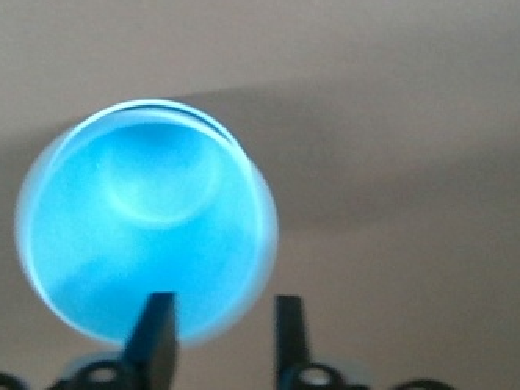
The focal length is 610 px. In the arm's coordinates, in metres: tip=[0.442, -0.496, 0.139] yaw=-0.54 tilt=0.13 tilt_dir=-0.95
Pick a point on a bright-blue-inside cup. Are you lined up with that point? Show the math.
Bright-blue-inside cup: pixel (148, 201)
Spot straight below the gripper: (216, 289)
Gap right in the picture ~ -0.027 m
Gap up in the picture ~ 0.012 m
Picture right, in the arm's axes = (cos(yaw), sin(yaw)) = (cos(-0.54), sin(-0.54)) = (0.858, -0.514)
Picture up, in the arm's axes = (-sin(yaw), cos(yaw)) = (0.514, 0.858)
Move = gap right * picture right + gap up * picture up = -0.027 * (0.858, -0.514) + 0.012 * (0.514, 0.858) = (-0.017, 0.024) m
New position = tip + move = (0.442, -0.496) + (-0.017, 0.024) = (0.425, -0.472) m
Length of the move = sqrt((-0.017)**2 + 0.024**2) = 0.029 m
Lined up (within 0.02 m)? 0.029 >= 0.02, so no
